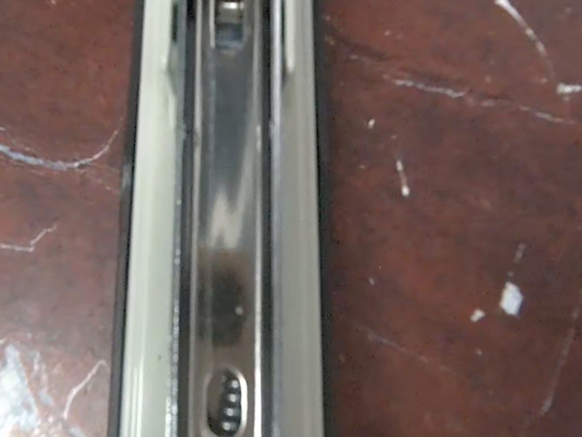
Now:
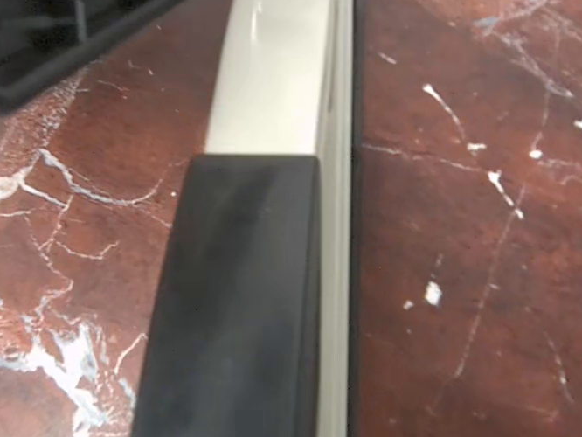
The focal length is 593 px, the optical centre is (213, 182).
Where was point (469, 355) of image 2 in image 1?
[560, 383]
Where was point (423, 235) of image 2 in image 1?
[497, 217]
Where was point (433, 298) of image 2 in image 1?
[510, 306]
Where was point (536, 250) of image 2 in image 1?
out of view
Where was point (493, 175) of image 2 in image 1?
out of view
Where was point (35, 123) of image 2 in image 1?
out of view
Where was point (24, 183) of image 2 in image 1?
out of view
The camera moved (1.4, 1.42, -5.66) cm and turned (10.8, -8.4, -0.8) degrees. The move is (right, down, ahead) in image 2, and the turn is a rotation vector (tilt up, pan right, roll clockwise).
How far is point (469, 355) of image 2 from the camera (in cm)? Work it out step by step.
Same point in image 1: (560, 383)
Lens distortion: small, but non-square pixels can throw off triangulation
Depth ~ 14.6 cm
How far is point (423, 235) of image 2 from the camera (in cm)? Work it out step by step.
Same point in image 1: (497, 217)
Lens distortion: small
Without the rotation = (497, 217) rotated by (-10.8, 8.4, 0.8) degrees = (623, 346)
Disparity in x = 623 - 423 = 200 px
Pixels from centre = 623 - 213 = 410 px
Depth = (focal length * move right - pixels from centre * move ahead) / disparity = (593 * 1.4 - 410 * (-5.66)) / 200 = (830.2 - (-2320.6)) / 200 = 3150.8 / 200 = 15.8 cm
